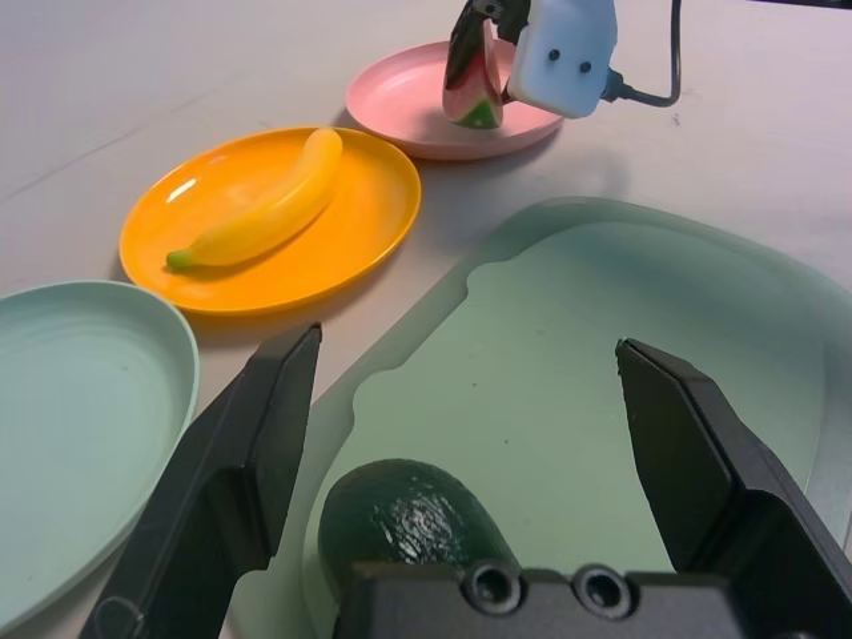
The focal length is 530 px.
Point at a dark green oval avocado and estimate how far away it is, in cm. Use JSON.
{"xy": [397, 511], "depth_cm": 15.7}
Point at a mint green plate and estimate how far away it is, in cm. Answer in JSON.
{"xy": [99, 358], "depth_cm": 30.4}
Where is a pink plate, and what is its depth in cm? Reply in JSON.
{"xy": [394, 99], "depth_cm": 47.1}
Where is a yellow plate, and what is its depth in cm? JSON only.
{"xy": [370, 213], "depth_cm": 36.7}
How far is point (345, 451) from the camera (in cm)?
25.2
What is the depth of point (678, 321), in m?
0.28
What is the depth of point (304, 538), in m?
0.23
